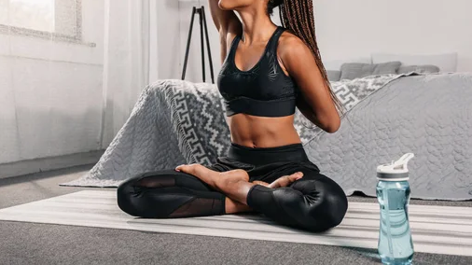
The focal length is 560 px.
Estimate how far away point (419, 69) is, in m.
3.691
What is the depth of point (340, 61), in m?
4.184
